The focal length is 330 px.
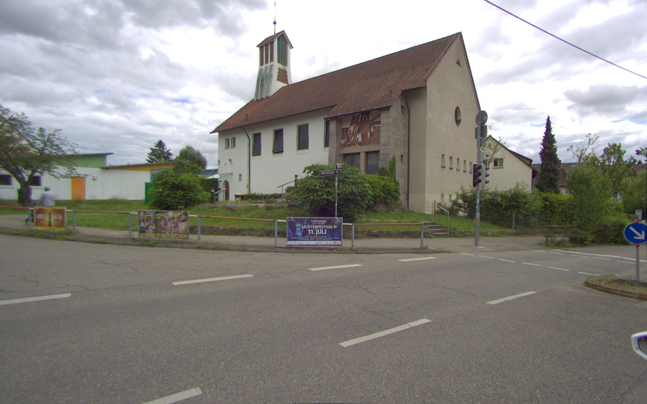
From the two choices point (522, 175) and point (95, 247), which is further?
point (522, 175)

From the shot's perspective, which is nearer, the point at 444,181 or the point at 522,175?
the point at 444,181

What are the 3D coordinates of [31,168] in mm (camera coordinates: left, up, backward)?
(21269, 2508, -23949)

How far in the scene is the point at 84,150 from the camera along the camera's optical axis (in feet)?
105

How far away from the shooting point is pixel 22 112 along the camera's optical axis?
78.9 ft

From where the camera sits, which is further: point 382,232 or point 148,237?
point 382,232

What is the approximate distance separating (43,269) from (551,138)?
65507mm

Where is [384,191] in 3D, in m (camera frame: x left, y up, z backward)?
(-3.30, 0.70, -18.84)

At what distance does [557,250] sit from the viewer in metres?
12.4

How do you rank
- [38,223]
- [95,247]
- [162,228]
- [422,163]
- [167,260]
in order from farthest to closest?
[422,163]
[38,223]
[162,228]
[95,247]
[167,260]

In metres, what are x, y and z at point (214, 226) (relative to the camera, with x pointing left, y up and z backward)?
(4.41, -0.82, -13.12)

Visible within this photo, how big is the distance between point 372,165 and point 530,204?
10134 millimetres

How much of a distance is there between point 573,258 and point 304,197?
30.4ft

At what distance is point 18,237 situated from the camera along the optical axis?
37.0 feet

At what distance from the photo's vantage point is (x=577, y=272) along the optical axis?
8047 mm

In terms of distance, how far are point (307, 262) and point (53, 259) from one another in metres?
5.91

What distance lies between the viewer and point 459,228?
16330mm

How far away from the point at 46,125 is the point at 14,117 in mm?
1777

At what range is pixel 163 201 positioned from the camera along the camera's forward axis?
1647 cm

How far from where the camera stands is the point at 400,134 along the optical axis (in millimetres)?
22864

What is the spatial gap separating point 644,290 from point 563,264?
11.9ft

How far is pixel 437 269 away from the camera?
788 centimetres

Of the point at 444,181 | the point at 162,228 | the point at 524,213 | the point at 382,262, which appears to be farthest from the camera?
the point at 444,181
